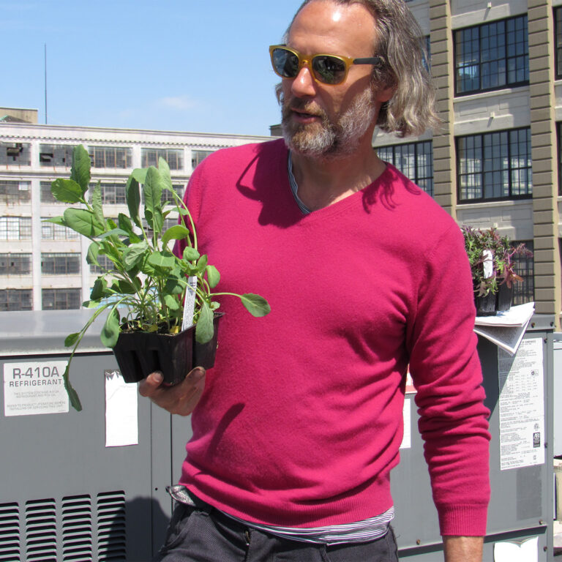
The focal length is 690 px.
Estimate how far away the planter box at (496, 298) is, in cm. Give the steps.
Endpoints: (475, 308), (513, 293)
Actual span: about 18.4 cm
Apparent span = sqrt((513 - 475)^2 + (308 - 293)^2) = 41 px
Depth = focal length * actual span / apparent span = 690 * 18.4 / 41 = 309.7 cm
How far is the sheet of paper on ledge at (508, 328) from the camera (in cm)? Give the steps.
Endpoints: (474, 320), (530, 320)
Actual span: about 24.6 cm
Apparent span = 530 - 474 = 56 px
Depth = focal length * actual span / apparent span = 690 * 24.6 / 56 = 303.1 cm
